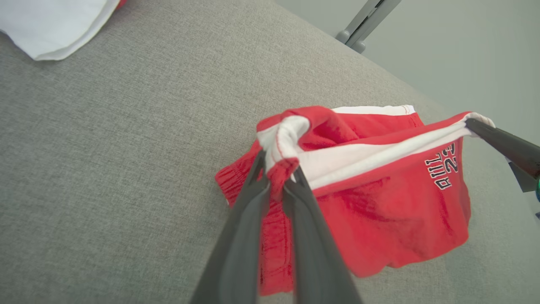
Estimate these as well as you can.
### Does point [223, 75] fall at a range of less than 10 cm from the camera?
no

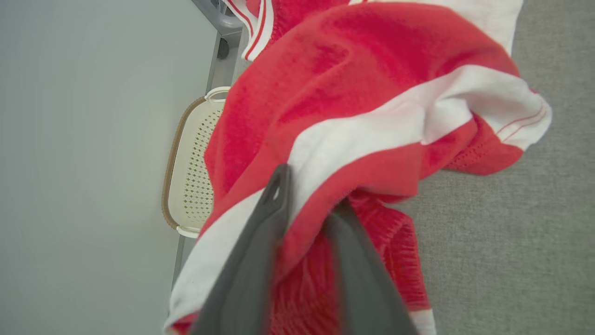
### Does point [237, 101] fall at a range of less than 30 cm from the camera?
yes

